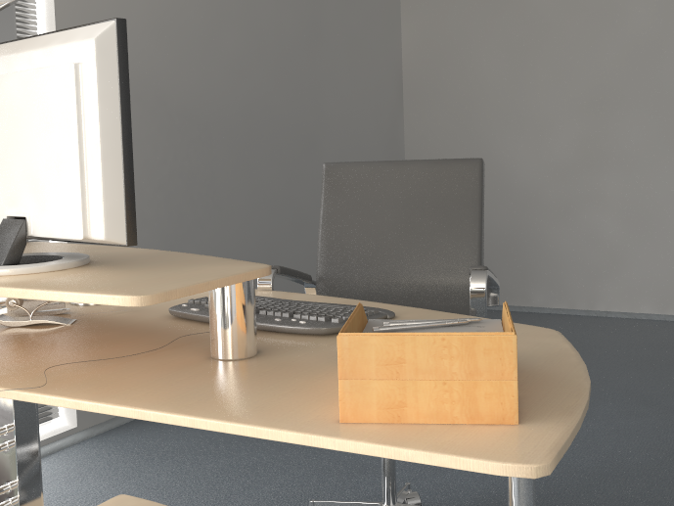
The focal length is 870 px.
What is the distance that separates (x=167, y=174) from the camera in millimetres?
3808

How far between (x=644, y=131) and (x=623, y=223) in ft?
1.87

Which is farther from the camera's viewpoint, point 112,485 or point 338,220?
point 112,485

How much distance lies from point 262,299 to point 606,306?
13.0 ft

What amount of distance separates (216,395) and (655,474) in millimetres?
2056

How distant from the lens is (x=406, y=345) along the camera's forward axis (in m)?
1.10

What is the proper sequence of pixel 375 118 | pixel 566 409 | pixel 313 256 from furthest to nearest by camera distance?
pixel 375 118 > pixel 313 256 > pixel 566 409

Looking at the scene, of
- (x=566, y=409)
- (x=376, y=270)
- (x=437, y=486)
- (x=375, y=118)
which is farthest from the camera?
(x=375, y=118)

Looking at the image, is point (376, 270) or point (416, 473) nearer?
point (376, 270)

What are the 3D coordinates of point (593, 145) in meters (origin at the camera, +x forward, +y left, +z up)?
(5.34, -1.59, 0.67)

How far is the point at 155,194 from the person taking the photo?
147 inches

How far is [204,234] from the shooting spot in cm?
405

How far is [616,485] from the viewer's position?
9.08 ft

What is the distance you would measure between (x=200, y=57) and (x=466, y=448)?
3.26m

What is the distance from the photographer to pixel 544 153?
550 cm

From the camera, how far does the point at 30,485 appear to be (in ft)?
6.94

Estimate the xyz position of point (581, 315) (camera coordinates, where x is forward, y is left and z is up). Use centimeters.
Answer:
(547, -154, -39)

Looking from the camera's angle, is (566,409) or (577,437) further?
(577,437)

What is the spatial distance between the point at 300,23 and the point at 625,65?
6.57 feet

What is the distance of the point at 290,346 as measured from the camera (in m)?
1.57

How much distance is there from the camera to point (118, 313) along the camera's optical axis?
6.43 feet

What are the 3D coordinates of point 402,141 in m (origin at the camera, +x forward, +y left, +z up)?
(5.93, -0.45, 0.77)

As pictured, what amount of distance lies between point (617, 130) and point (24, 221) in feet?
14.5
